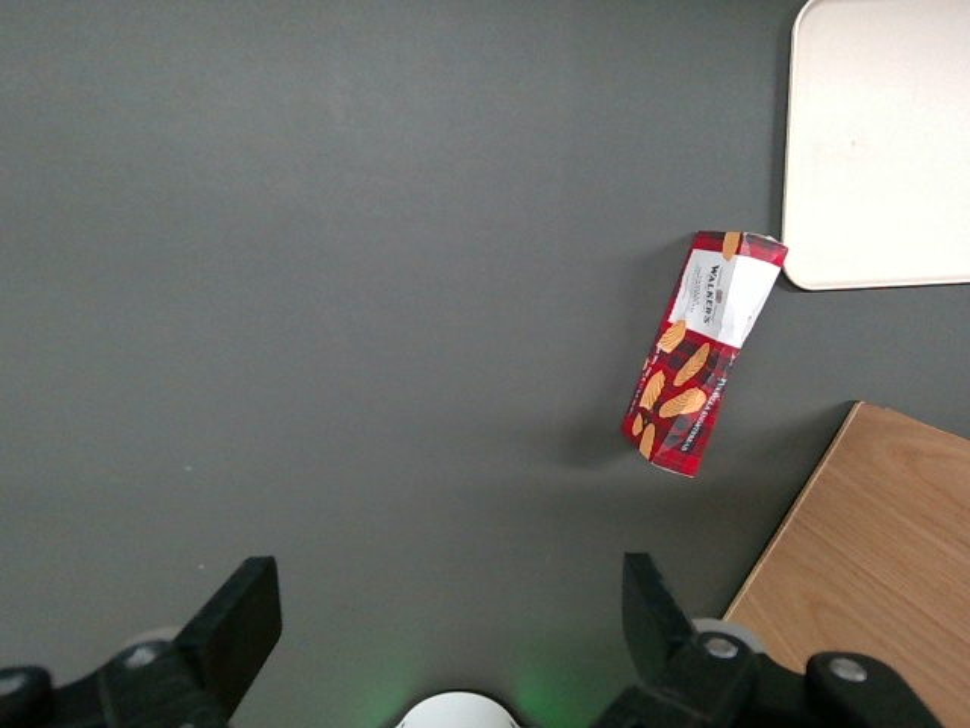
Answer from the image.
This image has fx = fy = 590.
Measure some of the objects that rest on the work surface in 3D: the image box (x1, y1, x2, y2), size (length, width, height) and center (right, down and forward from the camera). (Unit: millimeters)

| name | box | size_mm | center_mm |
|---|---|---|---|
| red shortbread packet | [623, 232, 787, 476] | [204, 48, 109] | [187, -16, 533] |

